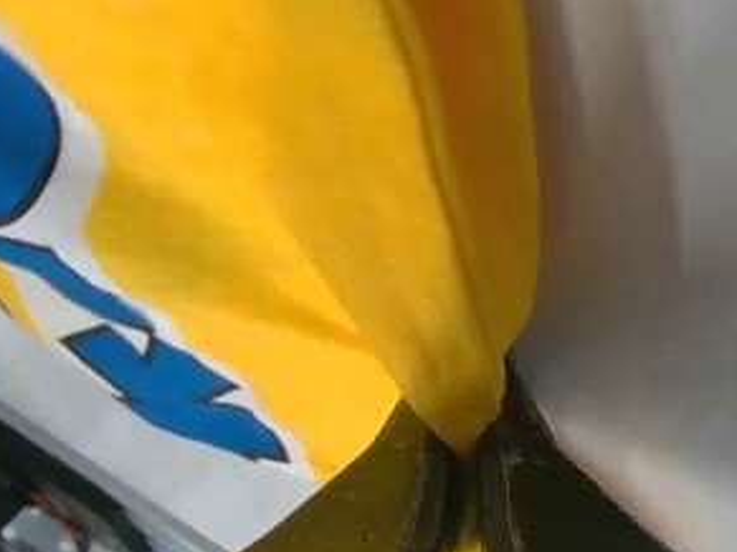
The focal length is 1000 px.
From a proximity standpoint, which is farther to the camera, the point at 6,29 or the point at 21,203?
the point at 21,203

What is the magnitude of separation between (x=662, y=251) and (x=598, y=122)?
1.7 centimetres

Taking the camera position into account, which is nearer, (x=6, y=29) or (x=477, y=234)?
(x=477, y=234)

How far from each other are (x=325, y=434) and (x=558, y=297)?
0.09 m

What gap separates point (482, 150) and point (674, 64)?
25mm

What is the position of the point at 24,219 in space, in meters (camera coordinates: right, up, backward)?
(-0.061, 0.010, -0.188)

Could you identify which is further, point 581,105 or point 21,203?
point 21,203

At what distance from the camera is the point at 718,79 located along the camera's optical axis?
0.08 metres

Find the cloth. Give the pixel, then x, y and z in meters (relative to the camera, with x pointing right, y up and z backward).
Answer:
[193,11], at (-0.019, 0.030, -0.114)

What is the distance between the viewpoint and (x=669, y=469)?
132 mm

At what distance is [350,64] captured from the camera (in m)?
0.10

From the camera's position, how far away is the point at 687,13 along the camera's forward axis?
78 mm

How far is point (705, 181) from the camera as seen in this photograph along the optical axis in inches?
3.53

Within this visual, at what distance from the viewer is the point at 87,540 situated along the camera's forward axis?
57.5 centimetres

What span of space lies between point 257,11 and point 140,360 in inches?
5.46

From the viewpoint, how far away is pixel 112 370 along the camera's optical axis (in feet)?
0.81

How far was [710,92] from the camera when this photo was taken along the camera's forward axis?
0.268 feet

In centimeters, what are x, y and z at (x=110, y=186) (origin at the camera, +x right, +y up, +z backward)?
(-4.1, 1.5, -16.7)
